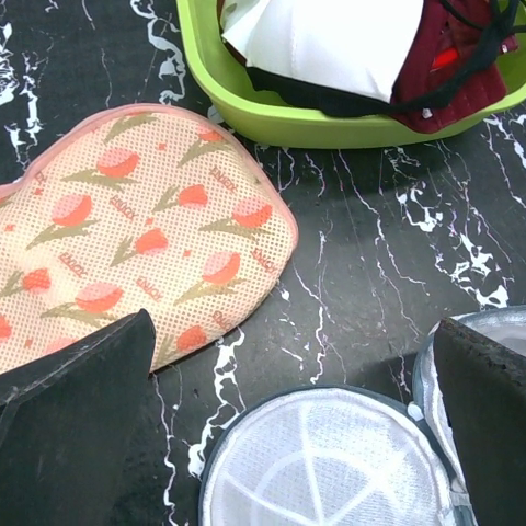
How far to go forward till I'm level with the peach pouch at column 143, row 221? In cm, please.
15.7cm
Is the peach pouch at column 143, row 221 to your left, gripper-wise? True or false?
true
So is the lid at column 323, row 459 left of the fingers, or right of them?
right
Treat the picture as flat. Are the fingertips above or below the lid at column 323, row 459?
above
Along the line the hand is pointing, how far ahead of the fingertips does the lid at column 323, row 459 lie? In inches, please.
0.4in
